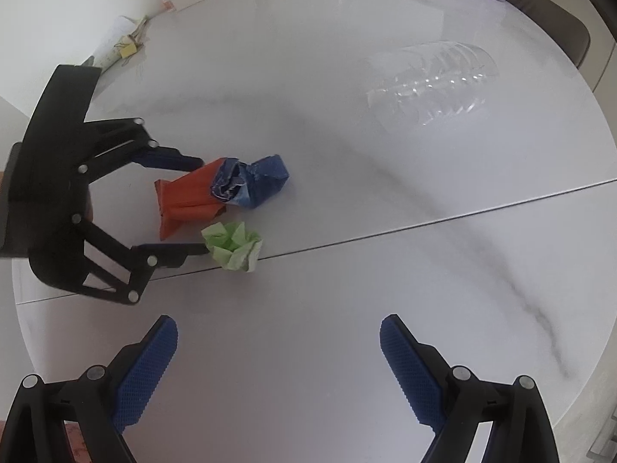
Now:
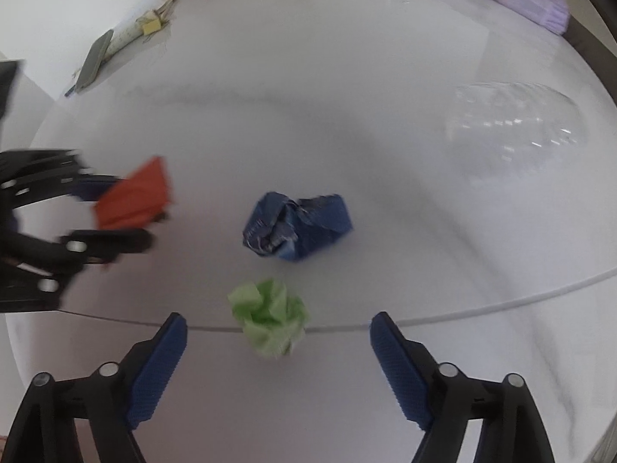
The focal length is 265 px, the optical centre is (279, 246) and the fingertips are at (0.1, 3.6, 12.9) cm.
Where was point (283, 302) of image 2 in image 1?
[242, 231]
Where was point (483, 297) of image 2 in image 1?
[410, 216]
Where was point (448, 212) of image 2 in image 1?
[369, 156]
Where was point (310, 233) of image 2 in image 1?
[260, 187]
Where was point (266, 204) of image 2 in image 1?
[225, 167]
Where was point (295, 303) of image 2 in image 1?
[251, 232]
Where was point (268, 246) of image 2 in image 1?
[226, 191]
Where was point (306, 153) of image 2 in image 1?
[257, 134]
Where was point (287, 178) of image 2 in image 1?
[243, 153]
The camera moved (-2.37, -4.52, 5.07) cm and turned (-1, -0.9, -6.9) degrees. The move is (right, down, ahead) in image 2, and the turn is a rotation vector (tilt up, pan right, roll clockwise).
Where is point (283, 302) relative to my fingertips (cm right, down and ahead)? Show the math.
In image 1: (242, 231)
Lens distortion: small
Corrected for the turn = (242, 231) rotated by (1, 0.9, 6.9) degrees = (249, 222)
Disparity in y = 222 - 302 = -80 px
Pixels from centre = 222 - 246 = -24 px
Depth = (focal length * move down - pixels from centre * move ahead) / disparity = (265 * (-4.52) - (-24) * 5.07) / (-80) = (-1197.8 - (-121.68)) / (-80) = -1076.12 / (-80) = 13.5 cm
Right of the camera = (x - centre x) * depth / focal length = (283 - 279) * 13.5 / 265 = 0.2 cm
Down from the camera = (y - centre y) * depth / focal length = (302 - 246) * 13.5 / 265 = 2.9 cm
From the fingertips = (right, down, depth) - fingertips = (0.2, 2.9, 13.5) - (0.1, 3.6, 12.9) = (0.1, -0.7, 0.6) cm
Between the fingers? maybe
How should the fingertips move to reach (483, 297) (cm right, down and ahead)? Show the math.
In image 1: (410, 216)
Lens distortion: too large to triangulate
Depth: about 12.4 cm
Right of the camera: about 12.5 cm
Down from the camera: about 3.1 cm
From the fingertips = (right, down, depth) - fingertips = (12.5, 3.1, 12.4) - (0.1, 3.6, 12.9) = (12.4, -0.5, -0.5) cm
Between the fingers? no
